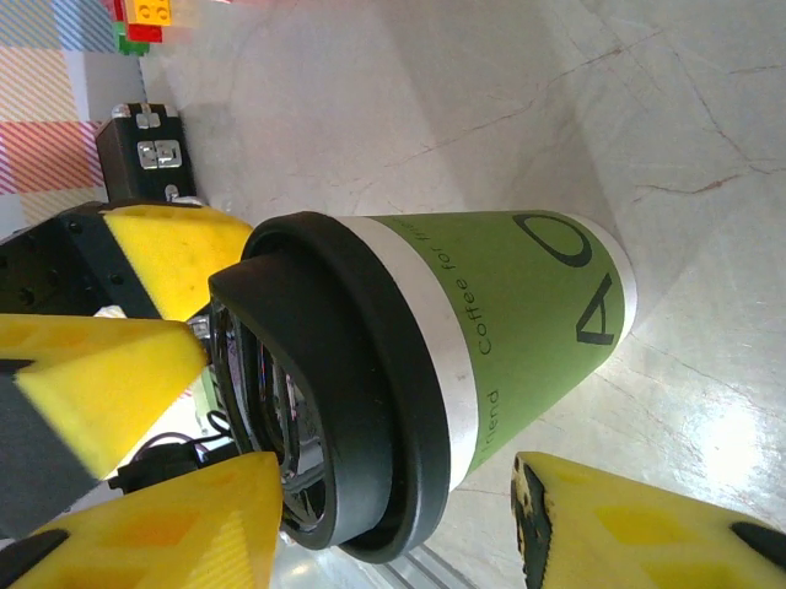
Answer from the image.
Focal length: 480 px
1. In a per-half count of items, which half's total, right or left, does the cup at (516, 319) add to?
right
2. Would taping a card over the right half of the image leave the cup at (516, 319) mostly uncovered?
no
